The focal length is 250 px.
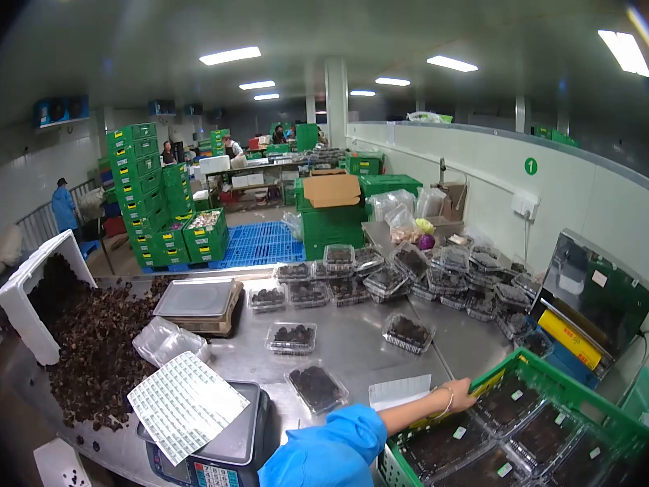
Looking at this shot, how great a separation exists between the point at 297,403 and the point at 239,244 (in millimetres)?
2873

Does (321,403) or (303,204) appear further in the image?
(303,204)

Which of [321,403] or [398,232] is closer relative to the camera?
[321,403]

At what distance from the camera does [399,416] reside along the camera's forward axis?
30.6 centimetres

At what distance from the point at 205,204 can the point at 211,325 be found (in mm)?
5103

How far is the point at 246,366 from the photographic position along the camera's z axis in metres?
0.765

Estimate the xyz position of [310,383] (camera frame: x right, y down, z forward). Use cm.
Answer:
(-4.2, 41.5, 65.7)

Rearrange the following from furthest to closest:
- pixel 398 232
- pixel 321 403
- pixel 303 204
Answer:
pixel 303 204
pixel 398 232
pixel 321 403

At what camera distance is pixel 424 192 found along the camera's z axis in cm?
189.4

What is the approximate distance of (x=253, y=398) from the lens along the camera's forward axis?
0.519m

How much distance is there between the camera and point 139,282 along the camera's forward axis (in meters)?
1.180

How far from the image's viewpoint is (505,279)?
1.027 metres

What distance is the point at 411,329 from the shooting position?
819 mm

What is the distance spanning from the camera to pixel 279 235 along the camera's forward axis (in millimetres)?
3503

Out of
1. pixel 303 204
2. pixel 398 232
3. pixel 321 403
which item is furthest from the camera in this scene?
pixel 303 204

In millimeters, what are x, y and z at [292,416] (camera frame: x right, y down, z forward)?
(-93, 505, 597)

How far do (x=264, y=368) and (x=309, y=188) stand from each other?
72.49 inches

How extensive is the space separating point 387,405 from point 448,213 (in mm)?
1613

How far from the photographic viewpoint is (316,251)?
266.8 cm

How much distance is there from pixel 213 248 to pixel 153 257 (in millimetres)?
865

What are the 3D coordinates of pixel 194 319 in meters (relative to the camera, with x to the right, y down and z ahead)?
(-0.509, 0.299, 0.847)

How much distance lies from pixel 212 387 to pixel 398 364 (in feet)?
1.945
